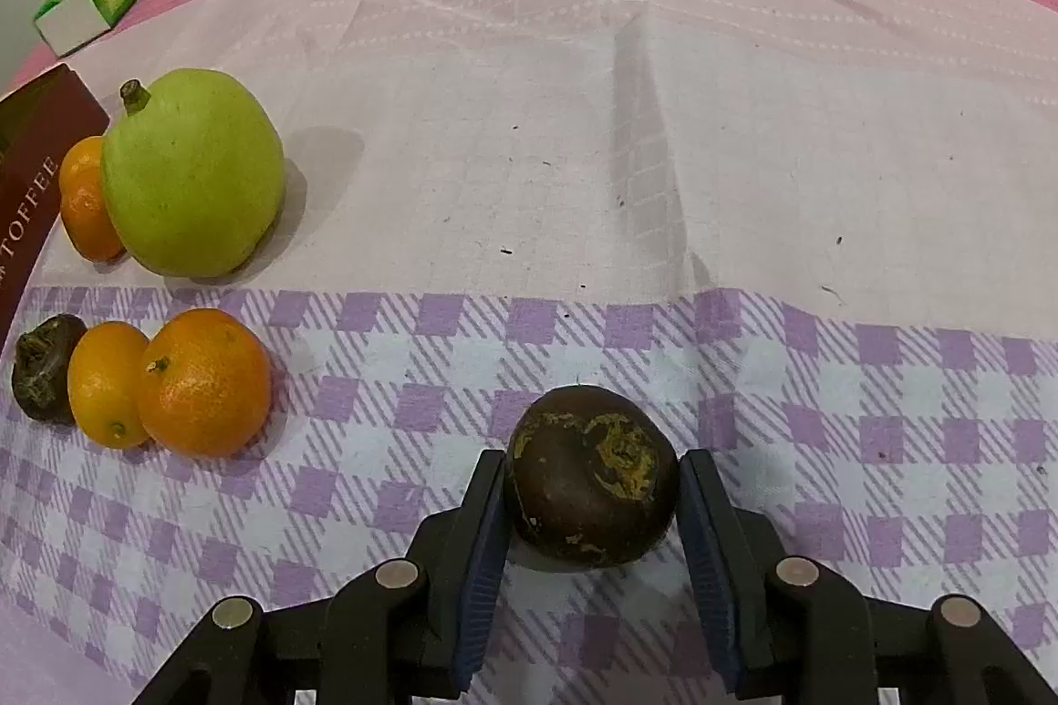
Q1. If the photo is cropped starting at the upper edge, would the dark round fruit at (588, 463) be removed before the green pear?
A1. no

Q2. The green pear lands on which side, right or left, if the image is flipped top-to-bottom?
A2. left

Q3. If you number the objects in this photo along a horizontal line so that the green pear gets a larger number than the dark round fruit at (588, 463), do you start counting from the right or left?
A3. right

Q4. If this shot were displayed unmirrored, unlike a selfie preview, is the dark round fruit at (588, 463) on the right or left of the orange at (203, 394)?
A4. right

Q5. Gust hitting the orange at (203, 394) on its centre-facing side: would it move right or left in the photo?
A5. left

